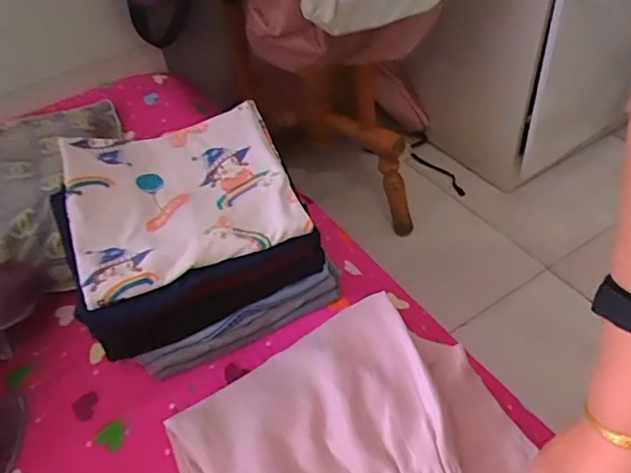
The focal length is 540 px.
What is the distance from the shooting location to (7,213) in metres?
0.788

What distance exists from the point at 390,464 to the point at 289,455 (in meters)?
0.093

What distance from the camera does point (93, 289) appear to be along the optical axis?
1.714 feet

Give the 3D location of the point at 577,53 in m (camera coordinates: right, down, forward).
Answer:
(0.565, -0.394, 1.167)

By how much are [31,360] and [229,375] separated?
25.9 cm

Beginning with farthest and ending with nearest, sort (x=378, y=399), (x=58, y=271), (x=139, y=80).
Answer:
1. (x=139, y=80)
2. (x=58, y=271)
3. (x=378, y=399)

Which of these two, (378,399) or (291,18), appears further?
(291,18)

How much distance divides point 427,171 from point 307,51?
654 mm

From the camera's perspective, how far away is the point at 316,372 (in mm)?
568

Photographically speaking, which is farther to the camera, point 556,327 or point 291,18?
point 556,327

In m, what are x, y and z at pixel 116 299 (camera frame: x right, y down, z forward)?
(-0.195, 0.062, 0.529)

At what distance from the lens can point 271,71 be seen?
1.210 metres

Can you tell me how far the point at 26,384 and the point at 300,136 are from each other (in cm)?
81.9

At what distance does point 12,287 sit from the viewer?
64.0 cm

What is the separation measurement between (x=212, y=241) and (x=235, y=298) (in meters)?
0.084

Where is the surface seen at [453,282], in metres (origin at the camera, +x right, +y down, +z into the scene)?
(0.297, 0.100, 1.167)

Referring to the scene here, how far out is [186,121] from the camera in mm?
1031

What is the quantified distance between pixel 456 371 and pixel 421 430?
81 mm

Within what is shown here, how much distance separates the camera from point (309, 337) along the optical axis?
608 mm

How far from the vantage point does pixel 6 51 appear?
3.642ft

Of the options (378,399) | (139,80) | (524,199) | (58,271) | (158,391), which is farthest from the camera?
(524,199)

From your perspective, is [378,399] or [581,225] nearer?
[378,399]

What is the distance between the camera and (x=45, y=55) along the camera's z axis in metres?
1.124
